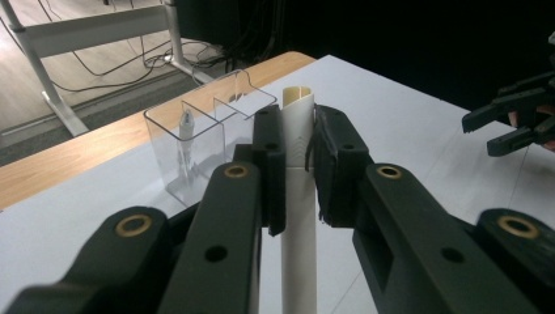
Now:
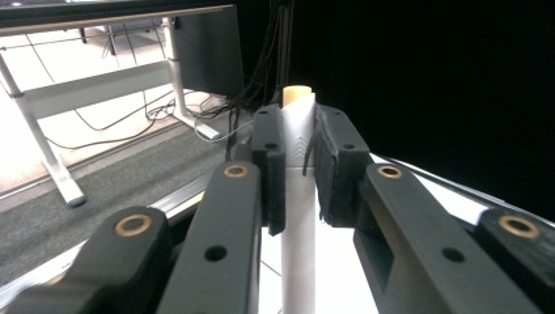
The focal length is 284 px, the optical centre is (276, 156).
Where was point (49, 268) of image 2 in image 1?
[64, 189]
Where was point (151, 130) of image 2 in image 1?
[149, 76]
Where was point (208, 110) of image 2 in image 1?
[205, 60]
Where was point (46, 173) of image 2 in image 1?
[51, 112]
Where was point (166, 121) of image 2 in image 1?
[164, 68]
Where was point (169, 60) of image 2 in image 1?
[166, 5]
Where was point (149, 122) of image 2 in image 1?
[148, 69]
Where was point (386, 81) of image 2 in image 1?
[377, 25]
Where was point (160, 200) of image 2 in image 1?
[161, 137]
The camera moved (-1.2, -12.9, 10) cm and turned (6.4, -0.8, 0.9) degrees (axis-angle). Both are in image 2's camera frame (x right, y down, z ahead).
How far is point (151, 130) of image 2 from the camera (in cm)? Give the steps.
In image 1: (149, 76)
Lens distortion: small
Corrected for the turn = (149, 76) rotated by (-6.4, 0.8, -0.9) degrees = (156, 112)
Shift in y = 112 − 130 = -18 px
Pixels from centre = 112 − 156 = -44 px
Depth = (focal length × move down − pixels from centre × move ahead) ÷ shift = (284 × (-12.9) − (-44) × 10) ÷ (-18) = (-3663.6 − (-440)) ÷ (-18) = -3223.6 ÷ (-18) = 179.1 cm
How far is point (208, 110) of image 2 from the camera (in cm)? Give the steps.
In image 1: (205, 60)
Lens distortion: small
Corrected for the turn = (205, 60) rotated by (-6.4, 0.8, -0.9) degrees = (210, 95)
Shift in y = 95 − 110 = -15 px
Pixels from centre = 95 − 156 = -61 px
Depth = (focal length × move down − pixels from centre × move ahead) ÷ shift = (284 × (-12.9) − (-61) × 10) ÷ (-15) = (-3663.6 − (-610)) ÷ (-15) = -3053.6 ÷ (-15) = 203.6 cm
